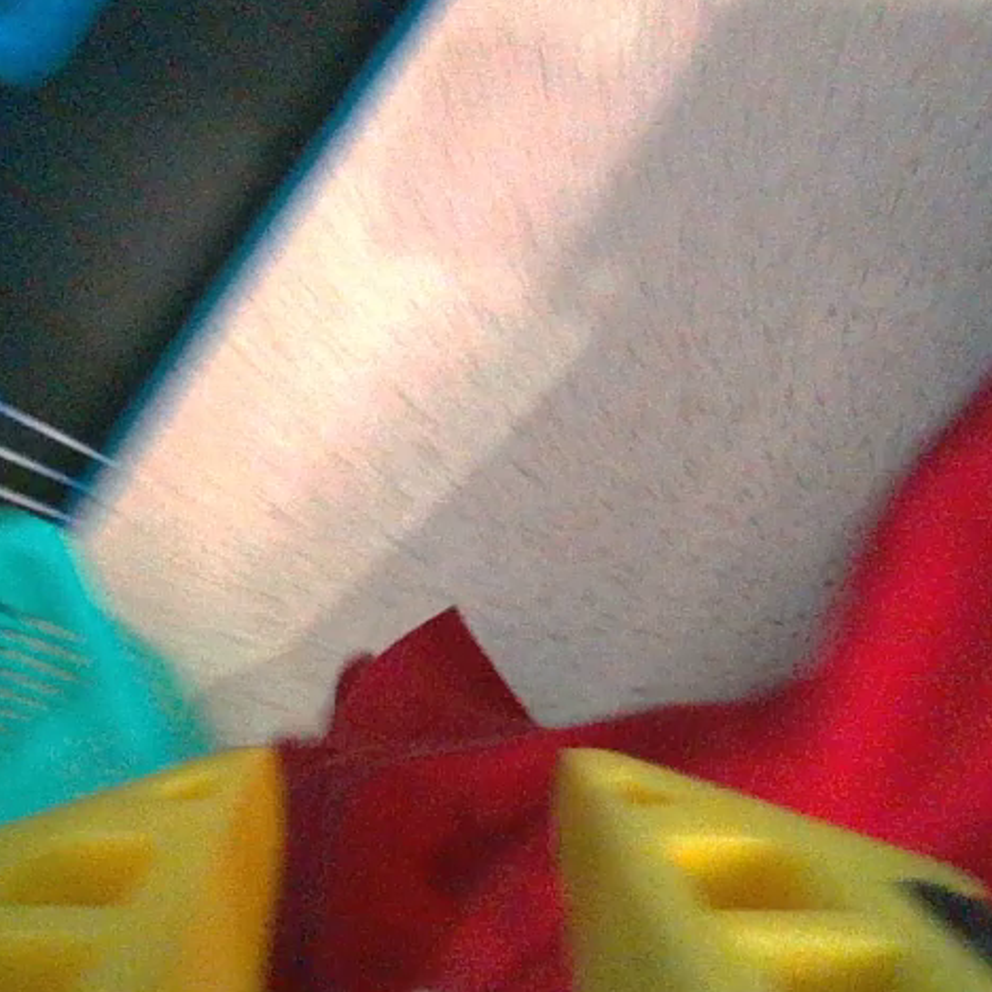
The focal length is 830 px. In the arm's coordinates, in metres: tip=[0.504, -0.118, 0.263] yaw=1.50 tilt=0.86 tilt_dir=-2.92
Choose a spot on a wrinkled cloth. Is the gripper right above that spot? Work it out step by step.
Wrinkled cloth: at (927, 736)
Where the gripper would land: (626, 786)
Error right in the image ≈ 0.094 m
Error up in the image ≈ 0.014 m
Image right, in the arm's axes = (cos(yaw), sin(yaw)) = (cos(1.50), sin(1.50)) = (0.071, 0.997)
Image up, in the arm's axes = (-sin(yaw), cos(yaw)) = (-0.997, 0.071)
Move = error right × image right + error up × image up = 0.094 × (0.071, 0.997) + 0.014 × (-0.997, 0.071) = (-0.007, 0.095) m
Goal = tip + move = (0.504, -0.118) + (-0.007, 0.095) = (0.497, -0.023) m
Length of the move = √((-0.007)² + 0.095²) = 0.095 m
Lined up (within 0.02 m)? 0.095 ≥ 0.02, so no
